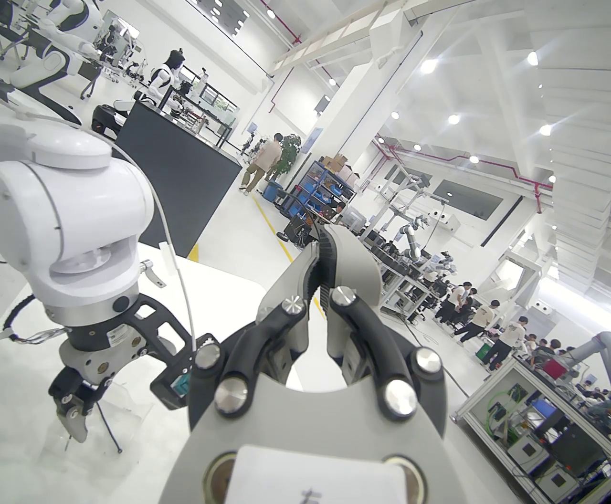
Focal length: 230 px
estimated depth of pixel [329, 66]: 6.53 meters
viewer distance to pixel [511, 408]: 2.15 meters
depth reading for pixel [541, 300]: 5.30 meters
pixel [122, 347] z-depth: 0.22 meters
pixel [428, 137] depth value: 6.36 meters
pixel [526, 467] rearward offset from pixel [166, 333]: 1.35 meters
Euclidean pixel [428, 137]–pixel [541, 300]: 5.00 meters
